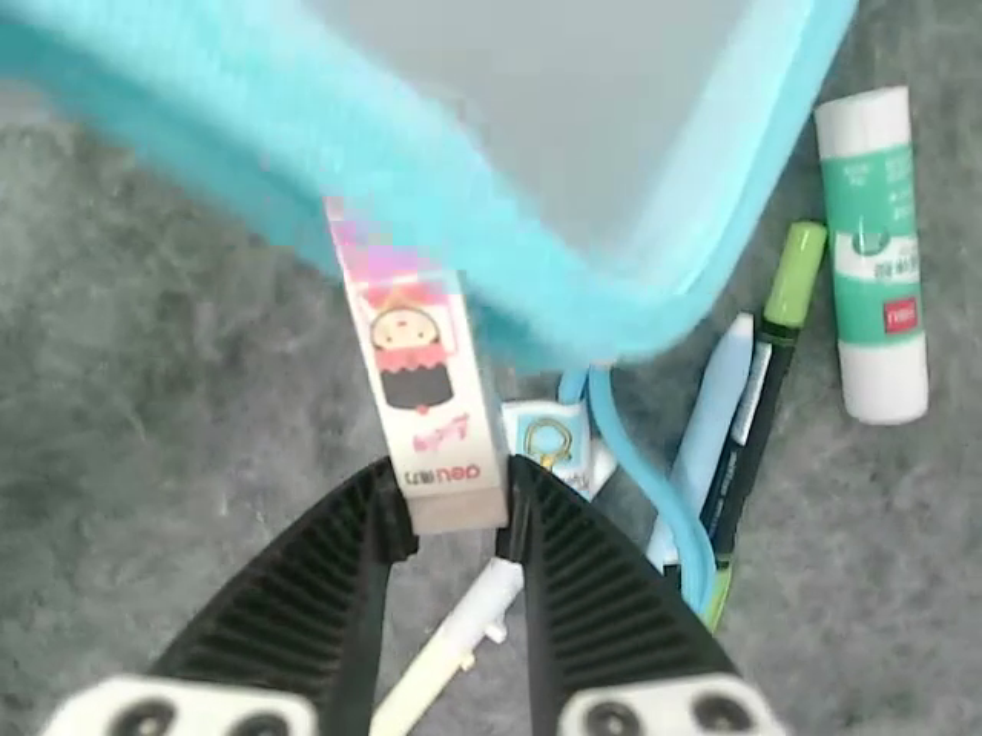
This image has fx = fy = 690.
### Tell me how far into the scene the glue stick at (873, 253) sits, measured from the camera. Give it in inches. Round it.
7 in

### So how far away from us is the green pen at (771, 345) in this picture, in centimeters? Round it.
18 cm

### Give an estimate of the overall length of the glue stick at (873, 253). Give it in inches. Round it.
3 in

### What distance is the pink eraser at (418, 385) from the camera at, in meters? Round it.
0.11 m

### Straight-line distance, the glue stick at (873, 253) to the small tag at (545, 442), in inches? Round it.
4 in

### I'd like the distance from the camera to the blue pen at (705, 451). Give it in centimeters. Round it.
19 cm

